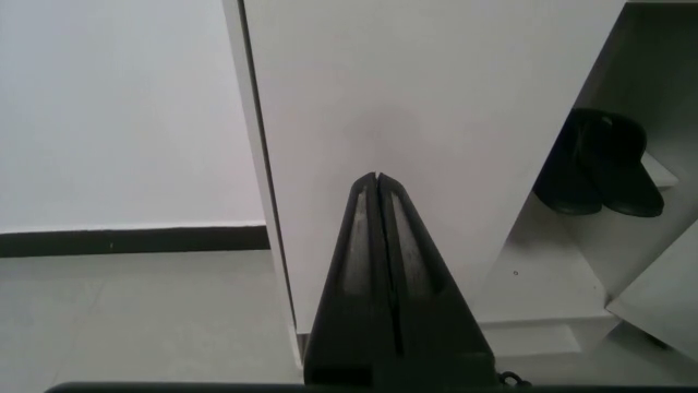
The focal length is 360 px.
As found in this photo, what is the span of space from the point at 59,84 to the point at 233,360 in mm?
479

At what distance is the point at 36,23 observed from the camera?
0.437 m

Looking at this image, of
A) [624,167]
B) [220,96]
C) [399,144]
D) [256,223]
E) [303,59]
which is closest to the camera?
[303,59]

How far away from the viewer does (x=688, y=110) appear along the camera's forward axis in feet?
1.306

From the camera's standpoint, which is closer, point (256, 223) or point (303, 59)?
point (303, 59)

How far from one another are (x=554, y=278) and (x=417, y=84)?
1.494ft

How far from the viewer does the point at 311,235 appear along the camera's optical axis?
32.3 cm

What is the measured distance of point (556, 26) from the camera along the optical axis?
21.6cm

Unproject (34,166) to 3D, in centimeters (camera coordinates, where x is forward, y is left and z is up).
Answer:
(57.6, 50.6, 5.6)

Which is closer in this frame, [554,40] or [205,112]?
[554,40]

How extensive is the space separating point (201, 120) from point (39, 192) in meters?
0.337

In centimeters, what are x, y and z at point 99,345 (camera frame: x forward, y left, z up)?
(59.3, 41.2, -24.1)

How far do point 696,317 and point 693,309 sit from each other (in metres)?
0.012

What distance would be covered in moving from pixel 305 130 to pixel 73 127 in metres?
0.479

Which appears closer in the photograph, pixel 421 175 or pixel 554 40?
pixel 554 40

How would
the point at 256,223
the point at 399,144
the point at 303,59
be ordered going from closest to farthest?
the point at 303,59 < the point at 399,144 < the point at 256,223

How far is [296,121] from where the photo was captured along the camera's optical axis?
24.2cm

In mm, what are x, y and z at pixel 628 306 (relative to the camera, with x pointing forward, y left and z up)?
(476, -379, -141)

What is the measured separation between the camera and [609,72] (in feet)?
1.683

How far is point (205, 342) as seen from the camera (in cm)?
59.9

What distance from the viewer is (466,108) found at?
0.820 feet

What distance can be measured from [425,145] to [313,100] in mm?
92

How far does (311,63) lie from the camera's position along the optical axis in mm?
216
